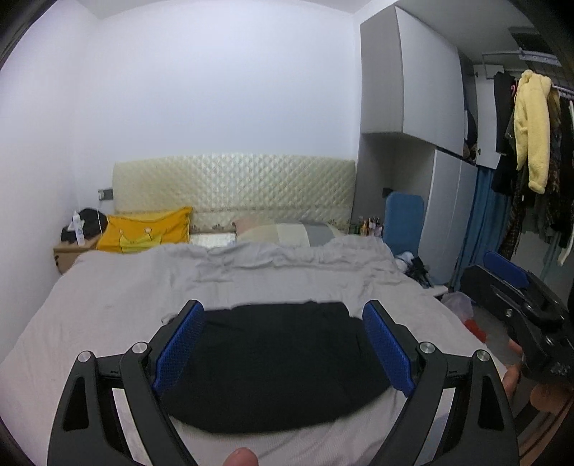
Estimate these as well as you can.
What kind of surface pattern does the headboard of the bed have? It has a quilted, stitched pattern.
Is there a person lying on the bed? No, nobody is lying on the bed.
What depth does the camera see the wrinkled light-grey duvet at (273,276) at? 0.95 metres
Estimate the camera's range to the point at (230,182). 1.39 metres
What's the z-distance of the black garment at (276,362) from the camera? 0.39 metres
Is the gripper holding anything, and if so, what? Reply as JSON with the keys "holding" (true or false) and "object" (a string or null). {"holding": false, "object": null}
